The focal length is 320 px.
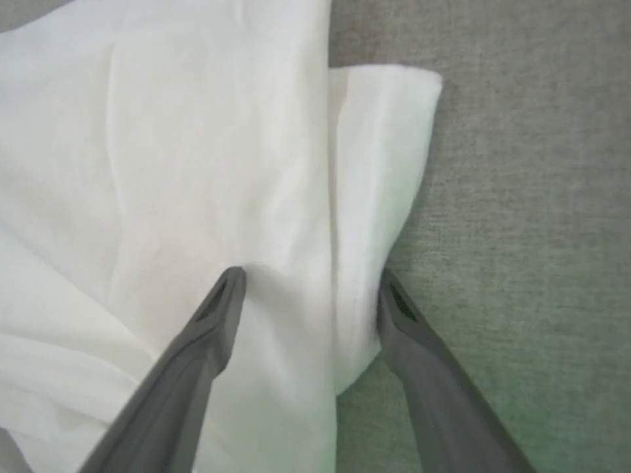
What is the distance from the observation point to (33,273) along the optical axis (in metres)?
0.158

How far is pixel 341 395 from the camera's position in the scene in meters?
0.109

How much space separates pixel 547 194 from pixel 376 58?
0.070m

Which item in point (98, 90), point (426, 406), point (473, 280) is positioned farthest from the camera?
point (98, 90)

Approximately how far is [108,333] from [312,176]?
11.6 cm

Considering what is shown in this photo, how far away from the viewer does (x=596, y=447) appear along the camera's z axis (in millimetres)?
77

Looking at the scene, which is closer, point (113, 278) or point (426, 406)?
point (426, 406)

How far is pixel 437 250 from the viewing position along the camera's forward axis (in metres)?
0.099

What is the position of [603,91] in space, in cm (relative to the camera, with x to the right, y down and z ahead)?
(8.0, -4.0, 9.1)

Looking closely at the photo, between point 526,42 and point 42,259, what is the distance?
22.0 centimetres

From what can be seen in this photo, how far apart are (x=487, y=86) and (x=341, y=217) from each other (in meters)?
0.060

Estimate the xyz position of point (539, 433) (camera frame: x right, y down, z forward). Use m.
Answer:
(0.061, 0.053, 0.082)

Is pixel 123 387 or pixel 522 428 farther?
pixel 123 387

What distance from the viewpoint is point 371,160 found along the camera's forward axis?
0.349 ft

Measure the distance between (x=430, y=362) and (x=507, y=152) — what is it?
0.066 m

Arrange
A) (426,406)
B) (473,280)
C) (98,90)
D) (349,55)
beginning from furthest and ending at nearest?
(98,90) → (349,55) → (473,280) → (426,406)

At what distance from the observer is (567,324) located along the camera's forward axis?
85mm

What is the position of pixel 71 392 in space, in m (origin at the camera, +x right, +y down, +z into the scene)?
(-0.116, 0.074, 0.143)

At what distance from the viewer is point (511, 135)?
98 millimetres

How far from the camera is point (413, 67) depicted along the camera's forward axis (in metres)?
0.110

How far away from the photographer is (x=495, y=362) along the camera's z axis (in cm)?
8.9

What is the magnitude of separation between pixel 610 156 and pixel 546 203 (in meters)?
0.020

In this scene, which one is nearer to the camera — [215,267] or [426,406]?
[426,406]
